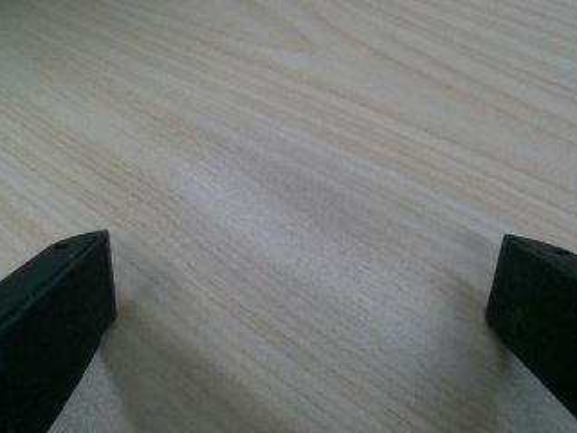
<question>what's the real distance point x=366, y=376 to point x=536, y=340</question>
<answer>3.5 centimetres</answer>
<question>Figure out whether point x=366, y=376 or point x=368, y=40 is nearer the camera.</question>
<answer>point x=366, y=376</answer>
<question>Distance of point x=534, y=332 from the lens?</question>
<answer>7.6 centimetres</answer>
